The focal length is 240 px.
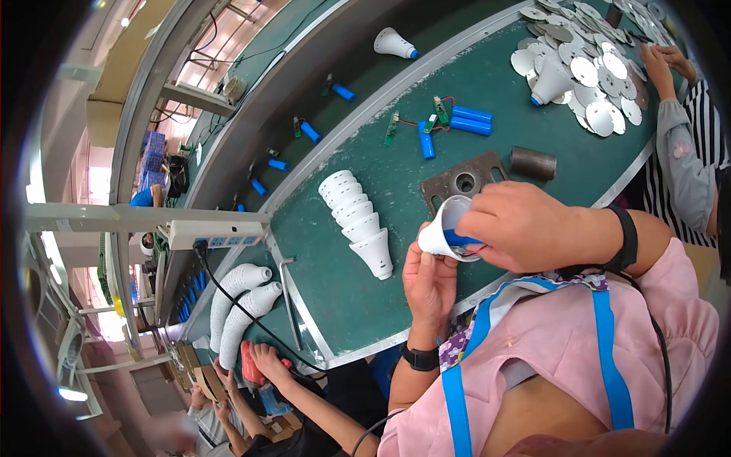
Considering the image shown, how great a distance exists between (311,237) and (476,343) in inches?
14.73

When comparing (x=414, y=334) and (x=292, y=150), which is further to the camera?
(x=292, y=150)

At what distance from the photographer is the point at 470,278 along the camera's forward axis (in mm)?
341

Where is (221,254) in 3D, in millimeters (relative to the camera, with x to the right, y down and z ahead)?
(-538, 90, 664)

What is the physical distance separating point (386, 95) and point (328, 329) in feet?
1.595

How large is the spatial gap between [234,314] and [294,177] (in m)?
0.406

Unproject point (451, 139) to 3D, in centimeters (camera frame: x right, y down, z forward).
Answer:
(12.0, -14.7, 35.4)

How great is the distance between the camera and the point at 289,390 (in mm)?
435

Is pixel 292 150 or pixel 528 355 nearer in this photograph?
pixel 528 355

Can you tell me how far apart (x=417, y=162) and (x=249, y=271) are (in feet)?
1.450

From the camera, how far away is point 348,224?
1.182 feet

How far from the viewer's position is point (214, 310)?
0.587m

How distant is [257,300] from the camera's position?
472 millimetres

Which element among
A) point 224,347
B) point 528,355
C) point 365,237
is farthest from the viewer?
point 224,347

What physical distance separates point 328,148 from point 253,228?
24.1cm

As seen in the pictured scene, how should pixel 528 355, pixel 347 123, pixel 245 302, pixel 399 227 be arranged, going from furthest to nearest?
1. pixel 245 302
2. pixel 347 123
3. pixel 399 227
4. pixel 528 355

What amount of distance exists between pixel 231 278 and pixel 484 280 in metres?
0.573

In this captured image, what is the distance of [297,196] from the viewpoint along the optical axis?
49.0 centimetres

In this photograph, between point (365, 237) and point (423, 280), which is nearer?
point (423, 280)

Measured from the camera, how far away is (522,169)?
0.932ft

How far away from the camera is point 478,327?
192 mm

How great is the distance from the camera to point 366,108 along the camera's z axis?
16.51 inches

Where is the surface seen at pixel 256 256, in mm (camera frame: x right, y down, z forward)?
(-324, 75, 557)
